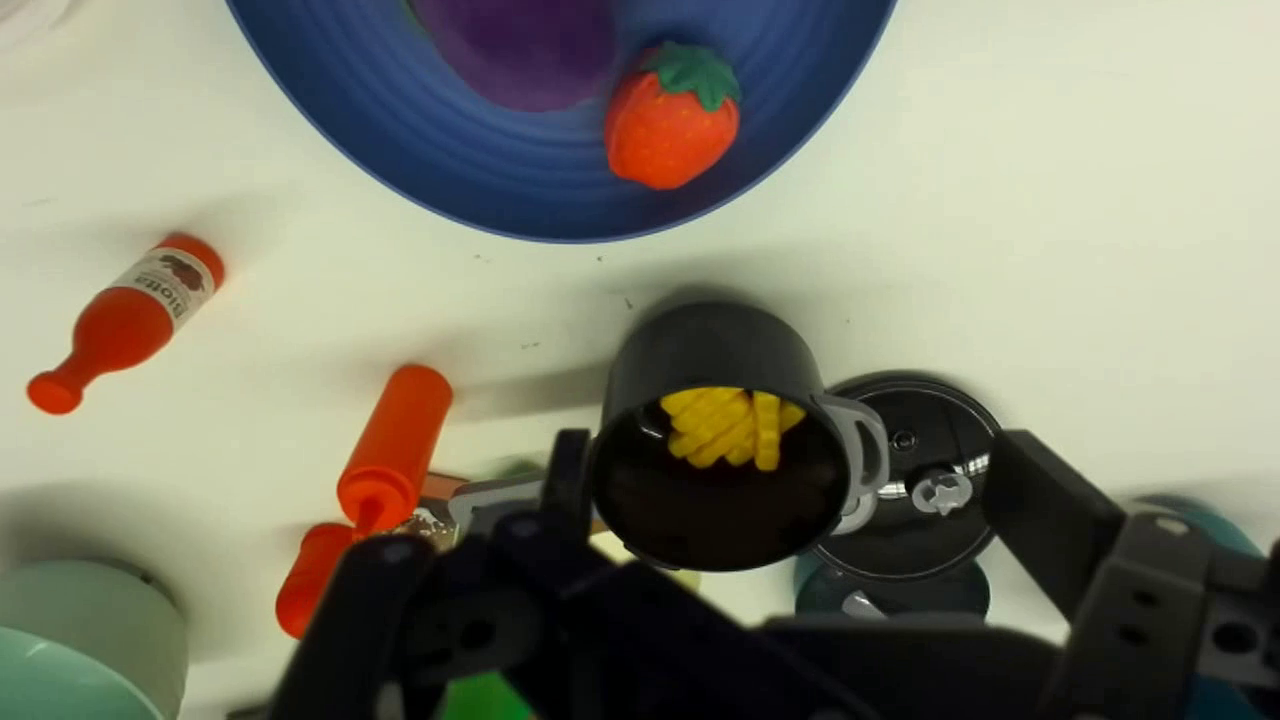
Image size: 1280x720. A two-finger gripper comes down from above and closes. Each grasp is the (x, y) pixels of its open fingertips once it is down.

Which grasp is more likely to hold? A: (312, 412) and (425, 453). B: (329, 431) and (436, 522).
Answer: B

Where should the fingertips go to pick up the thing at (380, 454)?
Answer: [[335, 457], [437, 489]]

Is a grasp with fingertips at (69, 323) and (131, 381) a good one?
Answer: Yes

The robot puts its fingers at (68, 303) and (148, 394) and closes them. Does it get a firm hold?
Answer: Yes

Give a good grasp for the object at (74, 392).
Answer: [[19, 329], [176, 371]]

